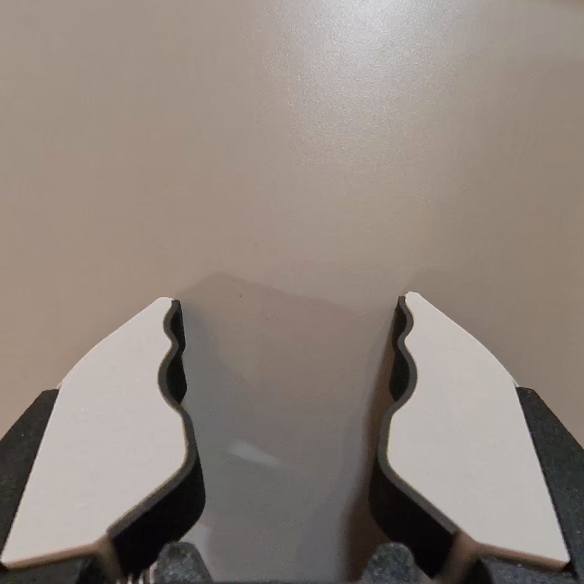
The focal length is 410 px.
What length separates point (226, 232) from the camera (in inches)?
5.96

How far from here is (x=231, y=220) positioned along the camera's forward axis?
0.153 meters

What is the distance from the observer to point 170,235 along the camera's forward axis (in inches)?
5.95

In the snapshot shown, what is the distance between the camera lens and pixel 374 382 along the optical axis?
0.137 m

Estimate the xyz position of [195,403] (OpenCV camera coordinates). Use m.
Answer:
(-0.033, 0.039, 0.136)

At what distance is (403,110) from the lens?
0.535 feet

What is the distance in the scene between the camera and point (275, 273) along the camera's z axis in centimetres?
14.7

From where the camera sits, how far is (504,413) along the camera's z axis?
3.22 inches

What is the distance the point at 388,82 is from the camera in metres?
0.166

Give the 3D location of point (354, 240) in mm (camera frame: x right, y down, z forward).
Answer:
(22, -17, 150)

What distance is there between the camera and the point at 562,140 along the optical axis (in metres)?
0.159

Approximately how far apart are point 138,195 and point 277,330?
0.234 feet

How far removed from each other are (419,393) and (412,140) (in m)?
0.108

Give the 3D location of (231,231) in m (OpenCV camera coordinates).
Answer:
(-0.022, -0.020, 0.151)

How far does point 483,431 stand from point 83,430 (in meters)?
0.078
